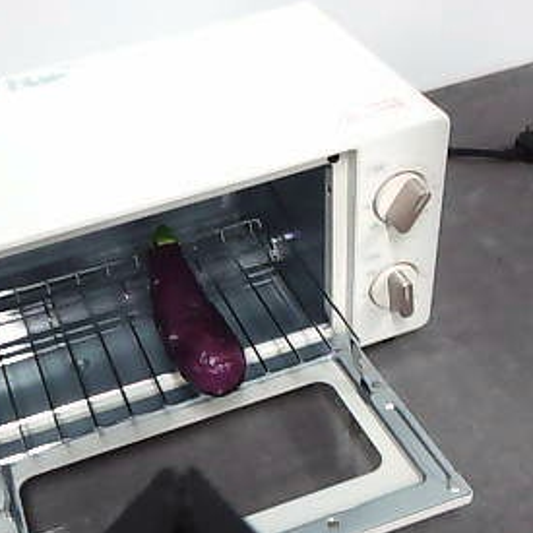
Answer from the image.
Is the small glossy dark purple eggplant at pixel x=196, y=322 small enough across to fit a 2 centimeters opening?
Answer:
no
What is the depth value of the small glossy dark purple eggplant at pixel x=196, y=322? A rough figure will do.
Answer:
55 centimeters
